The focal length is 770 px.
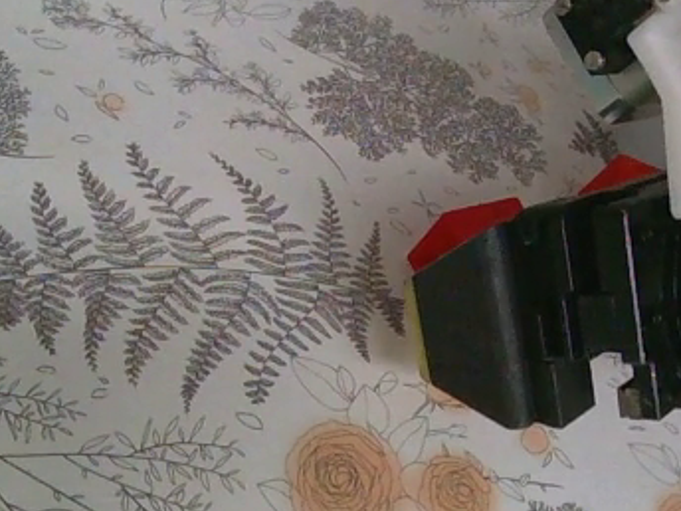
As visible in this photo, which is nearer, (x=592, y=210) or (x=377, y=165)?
(x=592, y=210)

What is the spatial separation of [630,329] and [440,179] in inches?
6.00

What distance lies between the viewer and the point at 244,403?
9.76 inches

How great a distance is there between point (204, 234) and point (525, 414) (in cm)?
12.8

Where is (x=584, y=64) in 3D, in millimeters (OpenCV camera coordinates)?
(70, -54, 221)

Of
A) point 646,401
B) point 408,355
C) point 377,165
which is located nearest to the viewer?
point 646,401

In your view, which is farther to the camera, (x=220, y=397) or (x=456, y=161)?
(x=456, y=161)

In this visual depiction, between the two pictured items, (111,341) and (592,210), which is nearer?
(592,210)

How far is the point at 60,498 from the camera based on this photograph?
0.21 meters

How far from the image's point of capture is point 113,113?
0.947ft

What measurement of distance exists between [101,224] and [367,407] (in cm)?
10.8

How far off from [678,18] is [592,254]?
0.07 m

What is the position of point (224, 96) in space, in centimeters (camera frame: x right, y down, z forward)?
(-4.5, -6.3, 31.4)

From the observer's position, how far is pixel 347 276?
29.0 cm

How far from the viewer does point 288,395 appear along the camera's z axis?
255mm

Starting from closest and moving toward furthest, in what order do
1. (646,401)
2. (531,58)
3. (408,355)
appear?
(646,401) < (408,355) < (531,58)

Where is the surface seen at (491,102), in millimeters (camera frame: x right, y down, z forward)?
(73, -74, 376)

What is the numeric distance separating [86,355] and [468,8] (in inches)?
10.81

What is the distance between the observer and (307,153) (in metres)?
0.32

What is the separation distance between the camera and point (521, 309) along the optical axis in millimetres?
215

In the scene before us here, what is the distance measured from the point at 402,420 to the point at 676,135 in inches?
5.06

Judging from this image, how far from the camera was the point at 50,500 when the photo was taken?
212 millimetres

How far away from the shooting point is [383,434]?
26.0 cm
